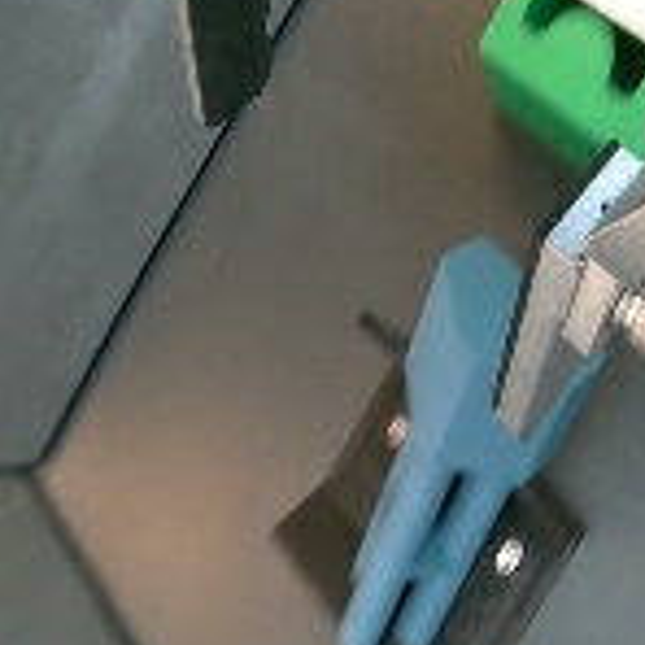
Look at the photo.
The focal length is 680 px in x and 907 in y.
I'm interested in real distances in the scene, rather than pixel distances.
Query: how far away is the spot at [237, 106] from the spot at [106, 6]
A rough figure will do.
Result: About 0.30 metres.
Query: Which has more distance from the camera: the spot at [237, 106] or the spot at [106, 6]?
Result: The spot at [106, 6].
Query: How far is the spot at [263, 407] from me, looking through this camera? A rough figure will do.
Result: About 0.42 metres.
